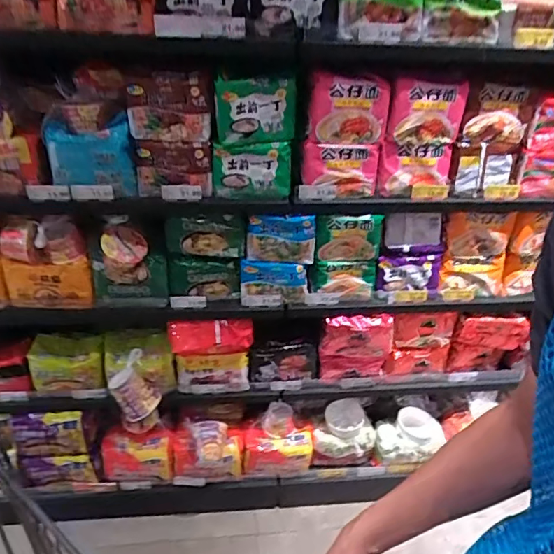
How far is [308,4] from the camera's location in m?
0.928

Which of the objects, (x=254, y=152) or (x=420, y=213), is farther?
(x=420, y=213)

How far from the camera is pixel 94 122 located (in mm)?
1070

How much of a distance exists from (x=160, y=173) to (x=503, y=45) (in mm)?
783

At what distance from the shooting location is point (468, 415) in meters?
1.547

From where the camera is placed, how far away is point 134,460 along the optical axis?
140.7cm

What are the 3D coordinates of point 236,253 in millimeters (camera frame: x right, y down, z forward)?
(-100, -58, 1201)

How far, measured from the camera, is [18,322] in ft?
4.064

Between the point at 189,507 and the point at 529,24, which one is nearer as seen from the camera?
the point at 529,24

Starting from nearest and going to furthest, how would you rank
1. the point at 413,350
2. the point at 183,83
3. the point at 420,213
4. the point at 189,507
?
the point at 183,83 → the point at 420,213 → the point at 413,350 → the point at 189,507

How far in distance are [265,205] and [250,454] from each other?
0.767m

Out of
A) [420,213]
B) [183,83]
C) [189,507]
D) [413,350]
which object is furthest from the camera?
[189,507]

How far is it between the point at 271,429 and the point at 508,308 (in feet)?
2.548

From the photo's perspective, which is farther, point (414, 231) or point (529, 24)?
point (414, 231)

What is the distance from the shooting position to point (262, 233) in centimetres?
116.9

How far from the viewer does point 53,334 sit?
53.12 inches

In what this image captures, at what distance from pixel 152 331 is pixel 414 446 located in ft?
2.890

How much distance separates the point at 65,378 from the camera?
1315 mm

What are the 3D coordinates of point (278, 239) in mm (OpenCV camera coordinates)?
(3, -91, 1169)

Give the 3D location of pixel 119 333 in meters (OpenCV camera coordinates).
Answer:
(-0.449, 0.161, 1.380)

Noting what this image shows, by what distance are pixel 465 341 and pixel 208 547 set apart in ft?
3.239

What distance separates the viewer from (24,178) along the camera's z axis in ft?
3.491

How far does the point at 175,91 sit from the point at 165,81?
30 millimetres
